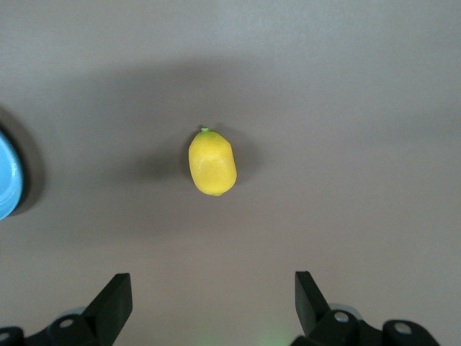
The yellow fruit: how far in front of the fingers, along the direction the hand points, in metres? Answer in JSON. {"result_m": 0.190}
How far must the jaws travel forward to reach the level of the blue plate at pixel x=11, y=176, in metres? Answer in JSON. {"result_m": 0.245}
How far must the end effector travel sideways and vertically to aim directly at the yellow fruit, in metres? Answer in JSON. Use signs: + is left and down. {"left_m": 0.011, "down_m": -0.042}
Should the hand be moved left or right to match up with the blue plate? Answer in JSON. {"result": "left"}
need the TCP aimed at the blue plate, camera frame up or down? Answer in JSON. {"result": "up"}
